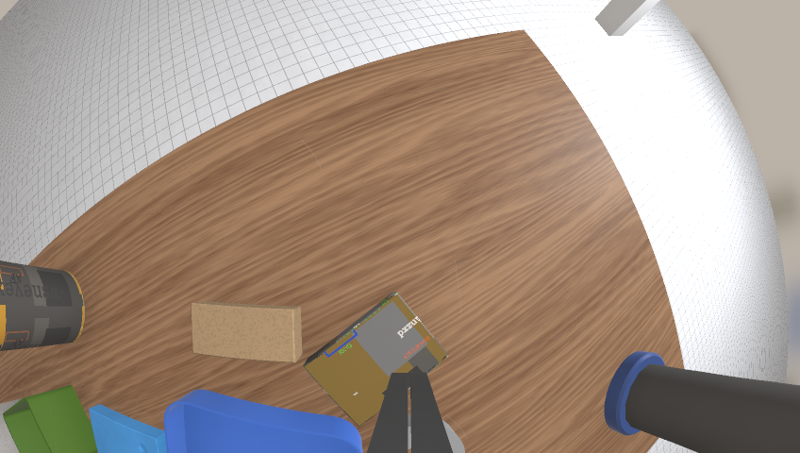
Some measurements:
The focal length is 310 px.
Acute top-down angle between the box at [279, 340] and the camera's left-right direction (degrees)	1 deg
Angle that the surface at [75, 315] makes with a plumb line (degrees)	0 deg
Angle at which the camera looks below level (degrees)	76 deg
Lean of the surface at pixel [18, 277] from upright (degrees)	0 deg
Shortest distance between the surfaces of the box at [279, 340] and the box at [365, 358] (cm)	0.5 cm
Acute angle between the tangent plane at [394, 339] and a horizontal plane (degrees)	0 deg
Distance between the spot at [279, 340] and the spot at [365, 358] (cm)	5.3 cm
